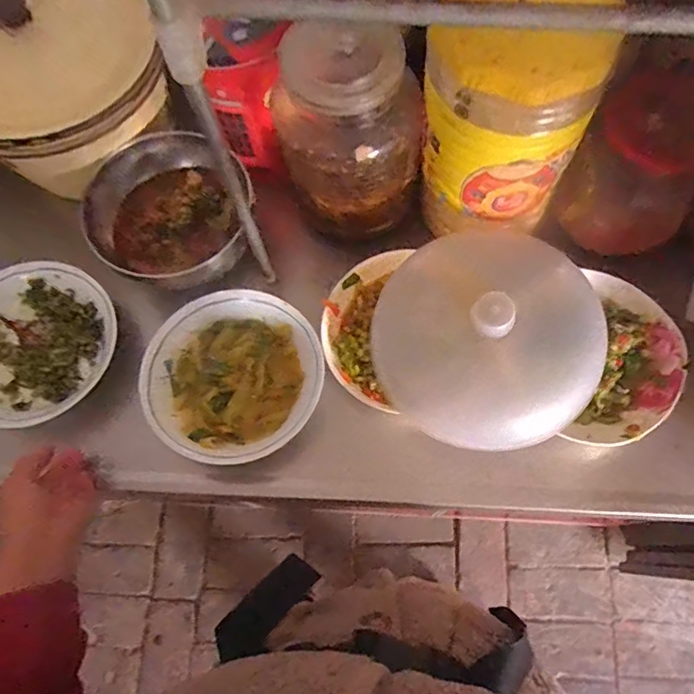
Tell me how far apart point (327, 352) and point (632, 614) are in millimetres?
1062

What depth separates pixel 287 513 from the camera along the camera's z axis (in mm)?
1249

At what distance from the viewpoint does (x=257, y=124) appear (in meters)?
0.586

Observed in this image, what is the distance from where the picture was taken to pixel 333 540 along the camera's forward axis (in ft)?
3.962

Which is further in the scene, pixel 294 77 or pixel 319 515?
pixel 319 515

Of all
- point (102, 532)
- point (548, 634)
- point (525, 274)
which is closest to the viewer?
point (525, 274)

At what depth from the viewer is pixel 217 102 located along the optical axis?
56.8cm

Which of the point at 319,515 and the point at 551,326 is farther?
the point at 319,515

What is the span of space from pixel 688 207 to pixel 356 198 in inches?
12.89

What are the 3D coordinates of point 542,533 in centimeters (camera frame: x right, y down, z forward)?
(46.6, 44.6, 116.9)

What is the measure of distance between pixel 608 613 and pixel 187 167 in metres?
1.224

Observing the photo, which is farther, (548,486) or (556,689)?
(548,486)

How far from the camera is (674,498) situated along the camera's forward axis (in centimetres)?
49.6

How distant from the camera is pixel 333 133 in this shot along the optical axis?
51.3 centimetres

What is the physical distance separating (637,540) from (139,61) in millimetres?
1263

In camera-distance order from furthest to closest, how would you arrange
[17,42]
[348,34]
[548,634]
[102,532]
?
[102,532]
[548,634]
[17,42]
[348,34]

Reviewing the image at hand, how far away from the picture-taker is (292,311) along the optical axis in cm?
55.3

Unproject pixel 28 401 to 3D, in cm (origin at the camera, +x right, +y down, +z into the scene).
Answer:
(-33.4, 6.1, 57.3)

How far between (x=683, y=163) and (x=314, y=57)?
336 millimetres

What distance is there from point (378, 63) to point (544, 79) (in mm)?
145

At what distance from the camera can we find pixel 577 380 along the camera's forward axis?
0.465 meters

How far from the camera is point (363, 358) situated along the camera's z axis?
0.534m

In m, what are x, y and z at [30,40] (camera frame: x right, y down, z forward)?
(-0.320, -0.308, 0.590)
